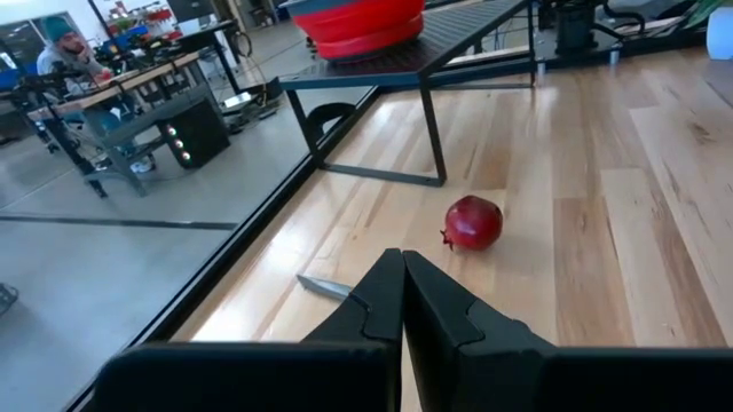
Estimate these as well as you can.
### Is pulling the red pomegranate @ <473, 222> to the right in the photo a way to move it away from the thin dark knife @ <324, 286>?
Yes.

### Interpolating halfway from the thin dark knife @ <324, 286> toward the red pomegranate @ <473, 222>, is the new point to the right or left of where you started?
Right.

